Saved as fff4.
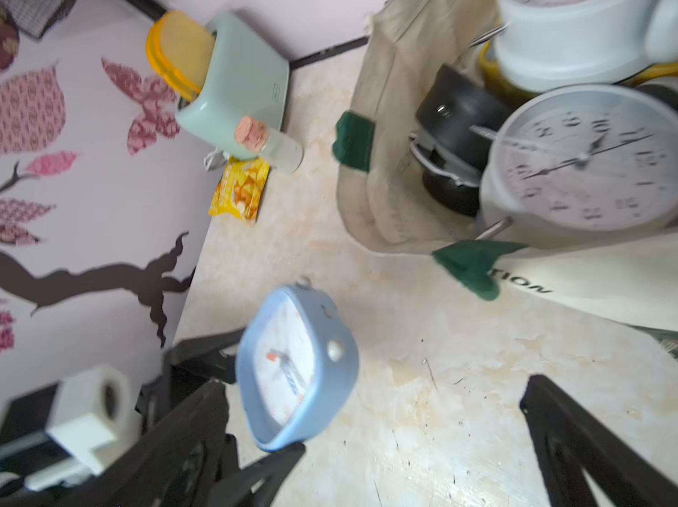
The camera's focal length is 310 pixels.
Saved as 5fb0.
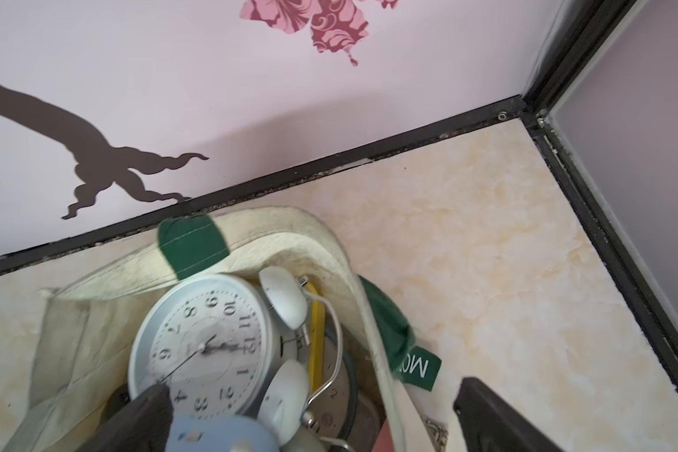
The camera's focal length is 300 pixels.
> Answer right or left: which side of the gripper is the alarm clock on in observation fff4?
right
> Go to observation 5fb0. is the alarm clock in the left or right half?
left
